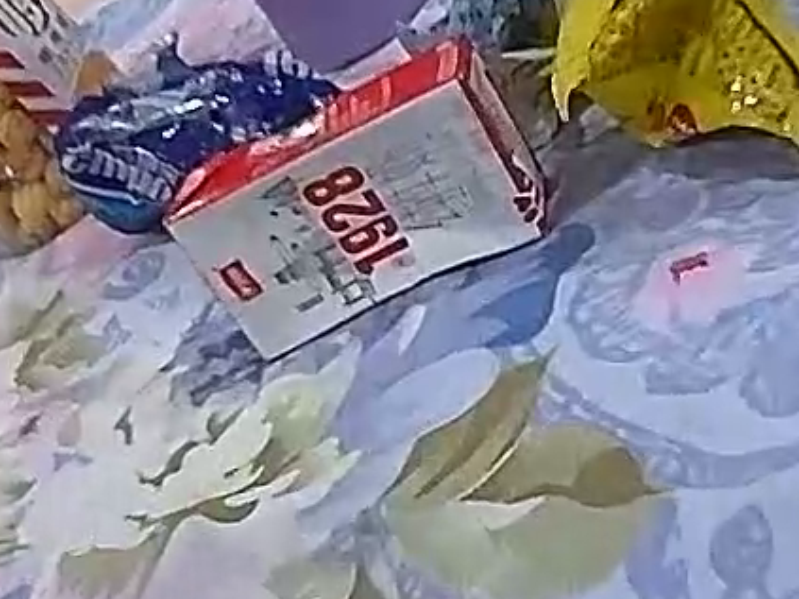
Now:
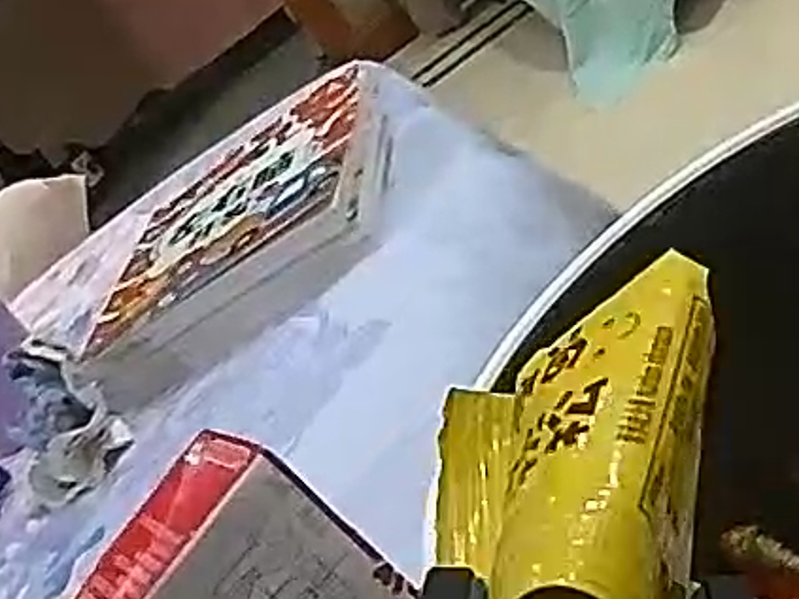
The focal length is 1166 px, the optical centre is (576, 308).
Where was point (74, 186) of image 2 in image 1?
out of view
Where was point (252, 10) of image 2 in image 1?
out of view
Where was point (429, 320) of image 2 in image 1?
out of view
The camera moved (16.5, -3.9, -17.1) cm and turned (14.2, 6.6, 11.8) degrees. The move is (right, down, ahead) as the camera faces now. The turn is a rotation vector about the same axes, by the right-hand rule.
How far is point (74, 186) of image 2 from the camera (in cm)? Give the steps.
In image 1: out of view, so can't triangulate
Depth by eye ~ 236.0 cm
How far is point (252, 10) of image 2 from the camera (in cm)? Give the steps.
In image 1: out of view, so can't triangulate
Depth by eye ~ 362.3 cm
